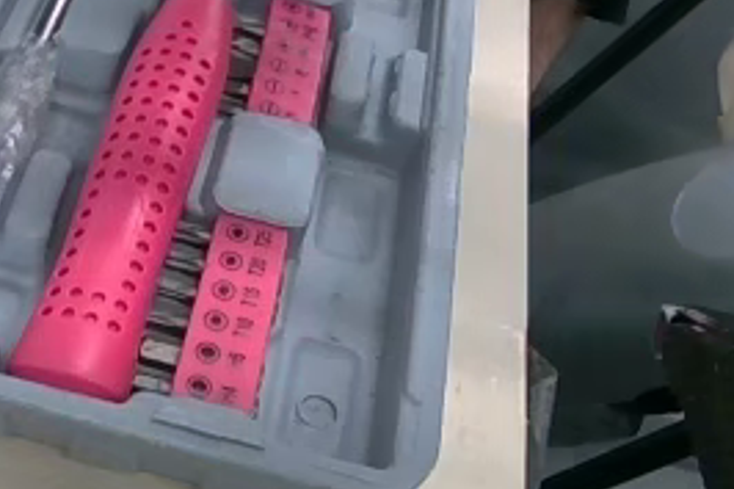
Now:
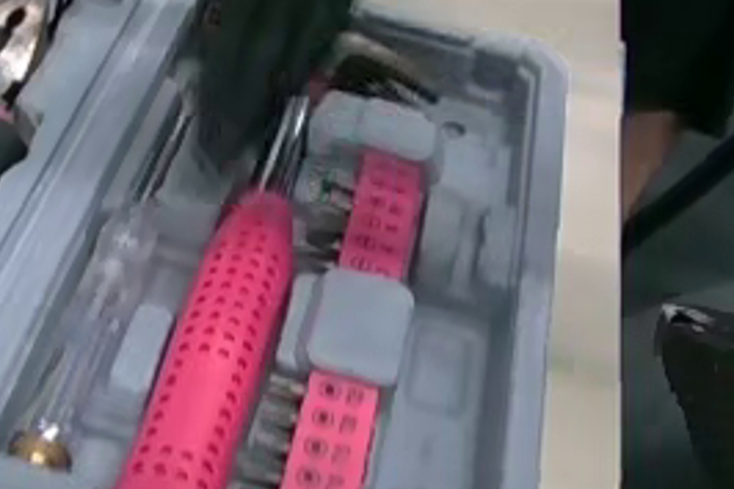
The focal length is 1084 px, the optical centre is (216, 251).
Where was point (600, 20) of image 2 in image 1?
out of view
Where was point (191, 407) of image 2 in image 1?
[93, 251]
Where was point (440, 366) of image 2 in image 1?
[350, 212]
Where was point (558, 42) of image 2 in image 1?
out of view
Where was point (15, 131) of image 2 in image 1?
out of view
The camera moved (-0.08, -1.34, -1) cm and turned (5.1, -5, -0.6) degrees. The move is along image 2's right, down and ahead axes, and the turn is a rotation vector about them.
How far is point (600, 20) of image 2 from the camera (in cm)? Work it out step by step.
Same point in image 1: out of view, so can't triangulate
Depth by eye ≈ 37.8 cm
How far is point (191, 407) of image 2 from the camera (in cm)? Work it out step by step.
Same point in image 1: (93, 251)
Lens distortion: small
Corrected for the turn = (93, 251) rotated by (-5.1, 5, 0.6) degrees = (187, 347)
Disparity in y = 347 − 407 = -60 px
Pixels from centre = 347 − 251 = 96 px
Depth = (focal length × move down − pixels from centre × move ahead) ÷ disparity = (1084 × (-1.34) − 96 × (-1)) ÷ (-60) = (-1452.56 − (-96)) ÷ (-60) = -1356.56 ÷ (-60) = 22.6 cm
